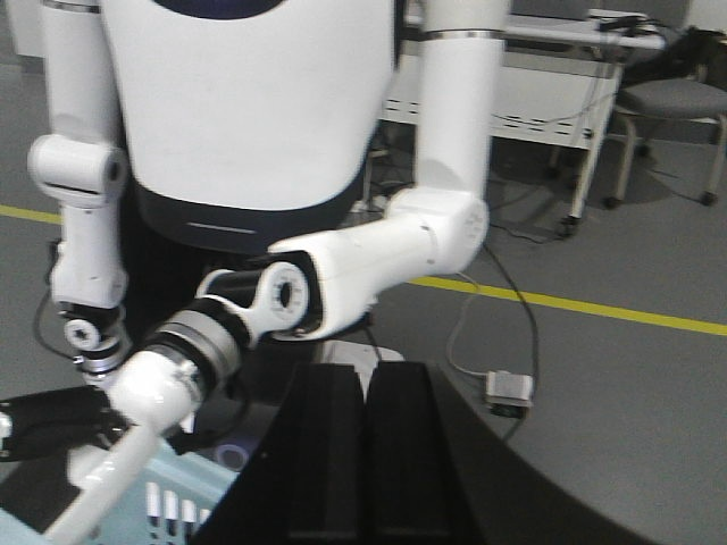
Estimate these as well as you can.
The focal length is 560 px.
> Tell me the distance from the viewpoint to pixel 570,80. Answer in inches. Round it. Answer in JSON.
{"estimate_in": 80}
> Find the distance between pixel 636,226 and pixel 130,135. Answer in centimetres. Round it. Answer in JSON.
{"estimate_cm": 219}
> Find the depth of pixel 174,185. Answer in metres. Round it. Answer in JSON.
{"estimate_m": 0.60}
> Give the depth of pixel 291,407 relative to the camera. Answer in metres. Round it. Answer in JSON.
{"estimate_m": 0.11}
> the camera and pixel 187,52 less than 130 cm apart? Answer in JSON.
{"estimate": true}
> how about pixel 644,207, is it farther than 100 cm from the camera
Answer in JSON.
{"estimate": true}
